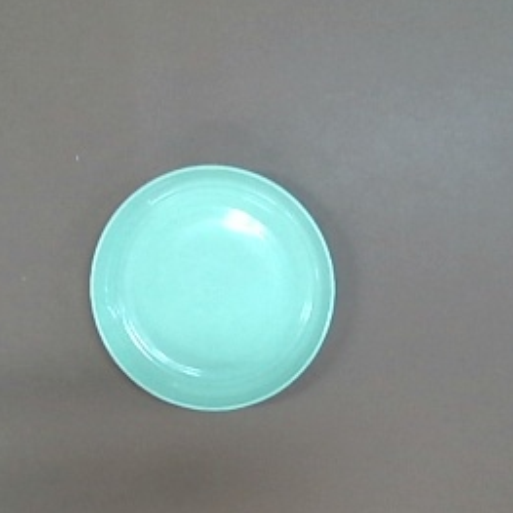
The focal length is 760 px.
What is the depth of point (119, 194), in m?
0.624
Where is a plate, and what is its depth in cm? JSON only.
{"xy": [213, 287], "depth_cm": 63.1}
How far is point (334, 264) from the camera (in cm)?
62.7
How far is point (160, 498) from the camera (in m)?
0.669
